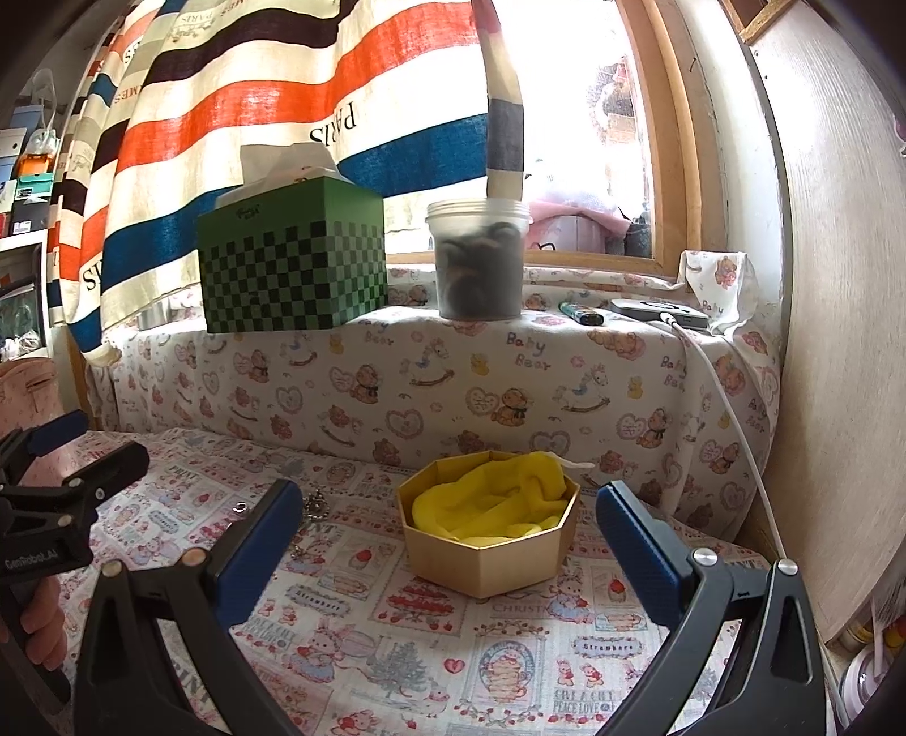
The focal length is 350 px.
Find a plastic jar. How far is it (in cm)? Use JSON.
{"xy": [479, 236], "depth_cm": 26.7}
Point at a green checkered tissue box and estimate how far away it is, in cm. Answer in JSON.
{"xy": [294, 256], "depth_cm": 26.2}
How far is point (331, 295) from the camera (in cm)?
27.1
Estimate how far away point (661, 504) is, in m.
0.266
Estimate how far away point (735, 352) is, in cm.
22.4
